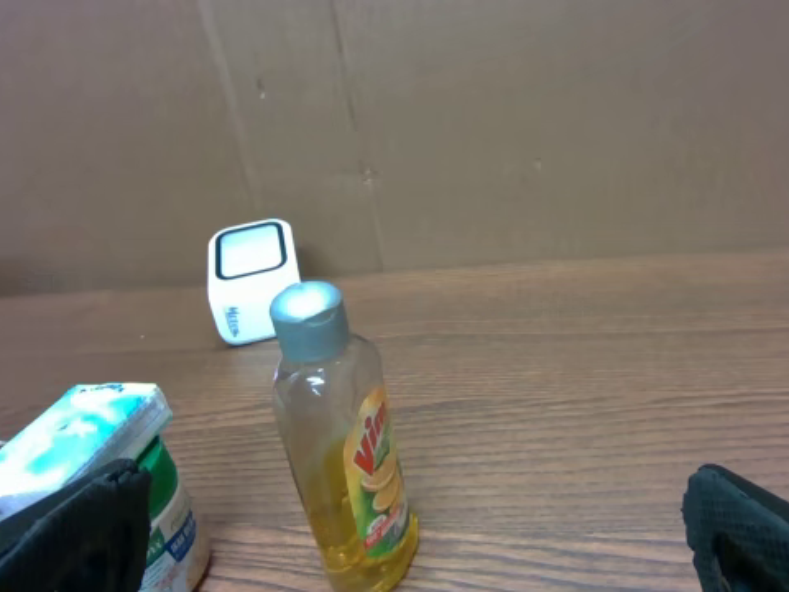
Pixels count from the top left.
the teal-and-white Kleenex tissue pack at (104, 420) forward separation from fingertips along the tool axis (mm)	132
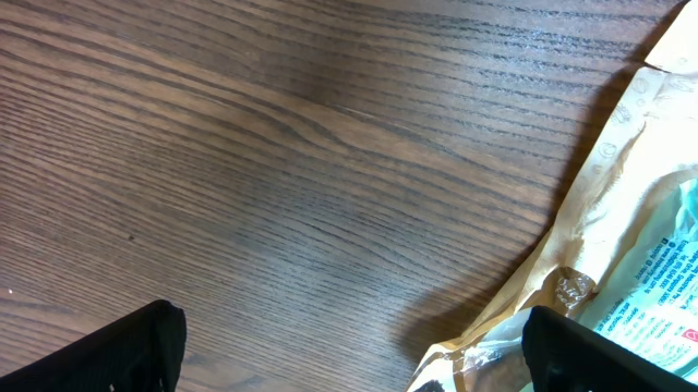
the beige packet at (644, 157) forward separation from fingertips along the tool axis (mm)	50
